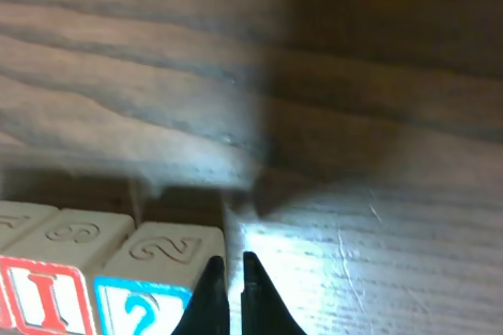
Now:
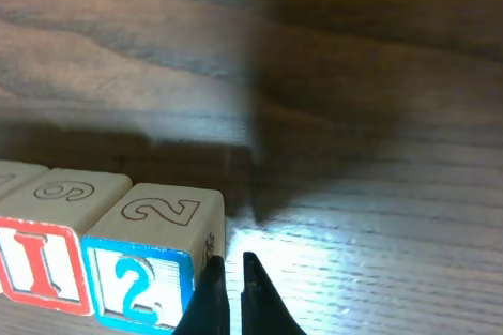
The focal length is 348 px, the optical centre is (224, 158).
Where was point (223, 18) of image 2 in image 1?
[208, 86]
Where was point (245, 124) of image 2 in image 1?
[230, 177]
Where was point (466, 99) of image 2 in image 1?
[424, 161]
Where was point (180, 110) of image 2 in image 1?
[172, 163]
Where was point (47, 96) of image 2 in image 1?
[55, 146]
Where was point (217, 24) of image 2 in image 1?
[204, 90]
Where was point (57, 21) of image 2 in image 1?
[64, 84]
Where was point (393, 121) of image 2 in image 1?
[361, 178]
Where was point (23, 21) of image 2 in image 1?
[34, 83]
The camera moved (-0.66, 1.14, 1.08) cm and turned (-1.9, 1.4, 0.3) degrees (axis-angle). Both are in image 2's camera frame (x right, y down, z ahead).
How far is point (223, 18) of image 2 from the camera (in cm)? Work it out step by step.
In image 1: (208, 86)
Lens distortion: small
Without the rotation = (208, 86) rotated by (1.9, -1.4, -0.3) degrees = (199, 74)
Shift in y = 74 − 18 = 56 px
Pixels from centre = 74 − 158 = -84 px
Depth = (focal length × move down − pixels from centre × move ahead) ÷ shift = (348 × 1.14 − (-84) × 1.08) ÷ 56 = (396.72 − (-90.72)) ÷ 56 = 487.44 ÷ 56 = 8.7 cm
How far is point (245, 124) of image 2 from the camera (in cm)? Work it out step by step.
In image 1: (230, 177)
Lens distortion: small
Without the rotation = (230, 177) rotated by (1.9, -1.4, -0.3) degrees = (222, 165)
Shift in y = 165 − 124 = 41 px
Pixels from centre = 165 − 158 = 7 px
Depth = (focal length × move down − pixels from centre × move ahead) ÷ shift = (348 × 1.14 − 7 × 1.08) ÷ 41 = (396.72 − 7.56) ÷ 41 = 389.16 ÷ 41 = 9.5 cm
